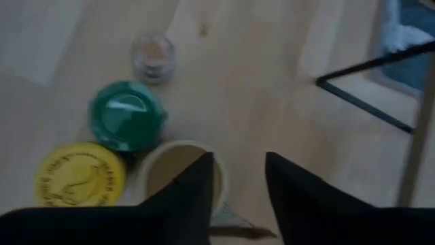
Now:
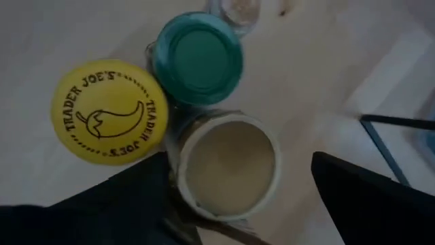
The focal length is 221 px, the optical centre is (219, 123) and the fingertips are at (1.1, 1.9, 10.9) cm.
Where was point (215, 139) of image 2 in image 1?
[163, 167]
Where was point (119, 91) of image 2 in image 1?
[76, 166]
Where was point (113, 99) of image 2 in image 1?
[74, 173]
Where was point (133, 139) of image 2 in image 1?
[101, 194]
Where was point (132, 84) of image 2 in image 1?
[83, 157]
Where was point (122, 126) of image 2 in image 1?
[89, 189]
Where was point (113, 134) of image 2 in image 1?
[85, 197]
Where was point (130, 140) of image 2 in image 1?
[99, 196]
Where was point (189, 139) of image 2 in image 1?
[140, 177]
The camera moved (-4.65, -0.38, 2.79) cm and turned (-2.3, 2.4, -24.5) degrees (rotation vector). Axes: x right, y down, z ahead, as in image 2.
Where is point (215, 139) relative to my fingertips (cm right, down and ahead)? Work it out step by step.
Same point in image 1: (163, 167)
Lens distortion: small
Without the rotation = (163, 167) rotated by (2.3, -2.4, 24.5) degrees = (142, 129)
Shift in x = 142 − 215 = -73 px
Pixels from centre = 142 − 219 = -77 px
Depth = (focal length × move right − pixels from centre × move ahead) ÷ shift = (221 × (-4.65) − (-77) × 2.79) ÷ (-73) = (-1027.65 − (-214.83)) ÷ (-73) = -812.82 ÷ (-73) = 11.1 cm
Right of the camera = (x − centre x) × depth ÷ focal length = (215 − 219) × 11.1 ÷ 221 = -0.2 cm
Down from the camera = (y − centre y) × depth ÷ focal length = (139 − 123) × 11.1 ÷ 221 = 0.8 cm
Offset = (right, down, depth) − fingertips = (-0.2, 0.8, 11.1) − (1.1, 1.9, 10.9) = (-1.3, -1.1, 0.2) cm
Between the fingers? maybe
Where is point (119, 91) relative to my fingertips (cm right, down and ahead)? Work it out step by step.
Same point in image 1: (76, 166)
Lens distortion: small
Without the rotation = (76, 166) rotated by (2.3, -2.4, 24.5) degrees = (60, 92)
Shift in x = 60 − 119 = -59 px
Pixels from centre = 60 − 219 = -159 px
Depth = (focal length × move right − pixels from centre × move ahead) ÷ shift = (221 × (-4.65) − (-159) × 2.79) ÷ (-59) = (-1027.65 − (-443.61)) ÷ (-59) = -584.04 ÷ (-59) = 9.9 cm
Right of the camera = (x − centre x) × depth ÷ focal length = (119 − 219) × 9.9 ÷ 221 = -4.5 cm
Down from the camera = (y − centre y) × depth ÷ focal length = (91 − 123) × 9.9 ÷ 221 = -1.4 cm
Offset = (right, down, depth) − fingertips = (-4.5, -1.4, 9.9) − (1.1, 1.9, 10.9) = (-5.6, -3.3, -1.0) cm
Between the fingers? no
